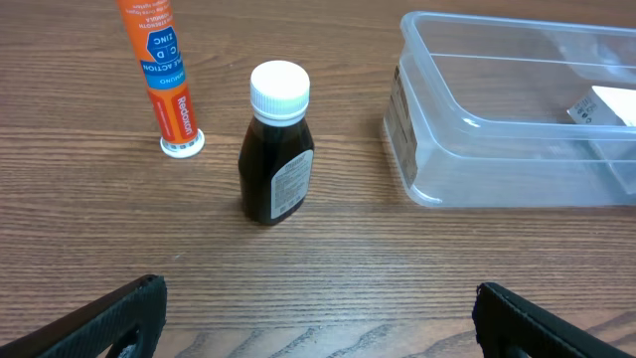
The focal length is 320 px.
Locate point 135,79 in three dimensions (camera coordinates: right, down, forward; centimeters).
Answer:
(-17.9, -9.8, 31.0)

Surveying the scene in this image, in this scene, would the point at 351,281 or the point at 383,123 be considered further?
the point at 383,123

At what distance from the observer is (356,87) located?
0.35 m

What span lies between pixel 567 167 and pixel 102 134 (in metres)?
0.35

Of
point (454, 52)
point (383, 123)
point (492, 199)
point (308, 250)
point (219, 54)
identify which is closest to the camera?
point (308, 250)

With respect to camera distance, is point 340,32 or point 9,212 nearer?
point 9,212

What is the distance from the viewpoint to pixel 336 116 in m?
0.31

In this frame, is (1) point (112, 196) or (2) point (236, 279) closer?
(2) point (236, 279)

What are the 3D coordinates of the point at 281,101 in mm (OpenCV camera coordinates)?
(-18, -37, 153)

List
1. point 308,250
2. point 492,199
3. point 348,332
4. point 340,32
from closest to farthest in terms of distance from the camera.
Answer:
point 348,332
point 308,250
point 492,199
point 340,32

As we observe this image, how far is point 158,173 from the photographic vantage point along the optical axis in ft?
0.81

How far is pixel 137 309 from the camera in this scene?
0.08 m

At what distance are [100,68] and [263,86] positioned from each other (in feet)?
0.84

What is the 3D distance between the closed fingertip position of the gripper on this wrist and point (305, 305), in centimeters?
11.5

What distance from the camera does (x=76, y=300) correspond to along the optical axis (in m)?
0.18

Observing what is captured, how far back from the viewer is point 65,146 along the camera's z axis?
251 millimetres

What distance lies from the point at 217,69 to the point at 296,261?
8.93 inches

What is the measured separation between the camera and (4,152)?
241 millimetres

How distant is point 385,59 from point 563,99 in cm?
19.3

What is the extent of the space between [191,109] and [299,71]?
114 mm

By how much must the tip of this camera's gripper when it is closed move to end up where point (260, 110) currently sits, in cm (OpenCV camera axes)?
(-2.8, -6.8, 6.4)

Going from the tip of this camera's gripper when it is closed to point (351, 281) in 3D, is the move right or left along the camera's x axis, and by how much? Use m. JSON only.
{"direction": "right", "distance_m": 0.021}

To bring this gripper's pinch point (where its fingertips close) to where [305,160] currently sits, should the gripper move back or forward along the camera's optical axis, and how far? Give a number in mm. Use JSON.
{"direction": "forward", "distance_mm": 101}

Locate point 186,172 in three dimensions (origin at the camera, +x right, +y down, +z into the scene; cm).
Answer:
(-10.4, -0.6, 25.1)

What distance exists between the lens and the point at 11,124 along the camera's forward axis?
257mm

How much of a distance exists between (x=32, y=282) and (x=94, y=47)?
255 millimetres

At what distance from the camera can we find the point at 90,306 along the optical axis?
7.0 centimetres
